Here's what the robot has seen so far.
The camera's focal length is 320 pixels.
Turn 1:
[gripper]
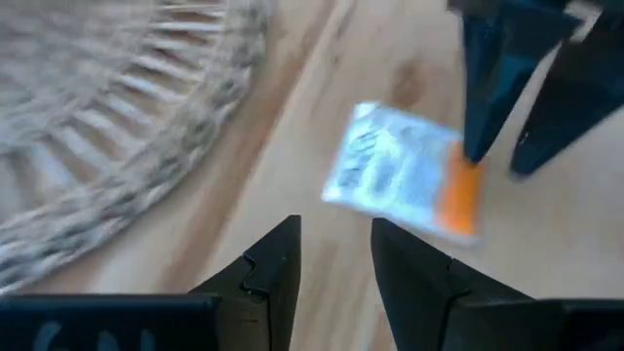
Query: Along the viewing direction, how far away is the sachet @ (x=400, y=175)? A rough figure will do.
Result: about 18 centimetres
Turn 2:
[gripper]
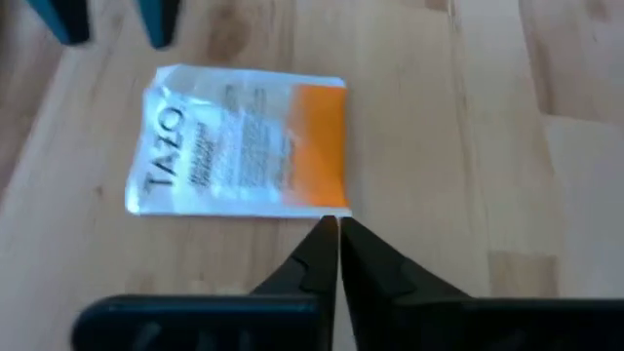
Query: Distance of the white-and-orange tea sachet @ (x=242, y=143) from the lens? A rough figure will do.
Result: about 13 centimetres
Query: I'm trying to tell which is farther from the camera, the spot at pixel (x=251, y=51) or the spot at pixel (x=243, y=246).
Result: the spot at pixel (x=251, y=51)
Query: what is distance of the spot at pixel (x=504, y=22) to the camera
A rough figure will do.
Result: about 17 centimetres
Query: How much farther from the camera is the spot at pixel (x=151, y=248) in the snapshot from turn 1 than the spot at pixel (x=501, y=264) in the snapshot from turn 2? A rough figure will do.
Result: 3 centimetres
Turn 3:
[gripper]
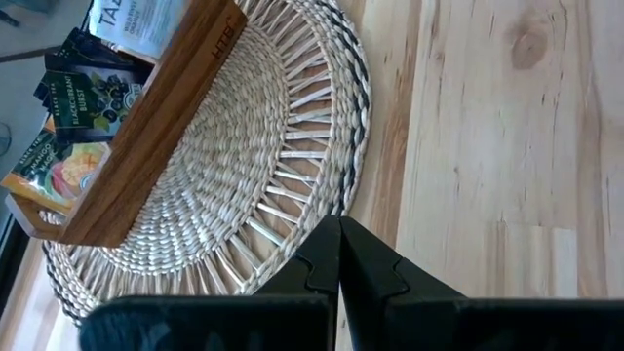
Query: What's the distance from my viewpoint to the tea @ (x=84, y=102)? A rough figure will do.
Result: about 24 centimetres
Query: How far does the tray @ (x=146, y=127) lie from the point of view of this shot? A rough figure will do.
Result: about 26 centimetres
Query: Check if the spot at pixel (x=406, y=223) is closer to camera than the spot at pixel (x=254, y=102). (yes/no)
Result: yes
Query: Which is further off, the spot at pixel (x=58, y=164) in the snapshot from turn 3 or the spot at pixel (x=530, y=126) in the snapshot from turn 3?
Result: the spot at pixel (x=58, y=164) in the snapshot from turn 3
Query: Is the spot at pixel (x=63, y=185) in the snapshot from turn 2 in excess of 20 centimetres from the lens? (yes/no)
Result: no
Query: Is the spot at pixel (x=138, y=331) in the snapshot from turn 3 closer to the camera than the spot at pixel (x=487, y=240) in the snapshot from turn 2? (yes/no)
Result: yes
